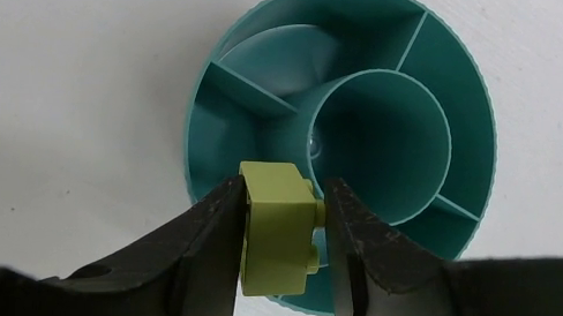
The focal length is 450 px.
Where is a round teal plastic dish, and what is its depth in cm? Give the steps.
Location: (351, 104)
Edge pixels: (201, 73), (494, 140)
Apparent span = √((494 − 201)² + (140 − 73)²) = 301 px
Actual span ≈ 14.3 cm
Depth = focal length × actual span / apparent span = 450 × 14.3 / 301 = 21.4 cm
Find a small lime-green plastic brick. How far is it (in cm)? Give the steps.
Location: (279, 256)
Edge pixels: (281, 162), (283, 294)
Apparent span = √((283 − 281)² + (294 − 162)²) = 132 px
Actual span ≈ 4.3 cm
Depth = focal length × actual span / apparent span = 450 × 4.3 / 132 = 14.7 cm
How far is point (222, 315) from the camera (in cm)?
11.3
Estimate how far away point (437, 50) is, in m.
0.22
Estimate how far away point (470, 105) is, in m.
0.23
